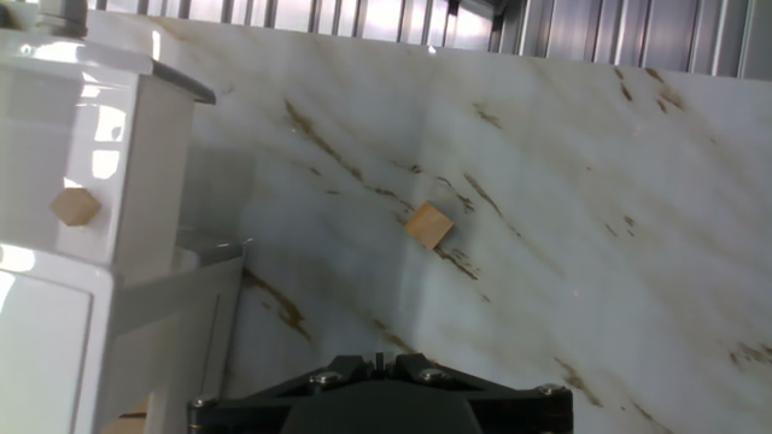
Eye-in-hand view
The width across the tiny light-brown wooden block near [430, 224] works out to 2.8 cm.
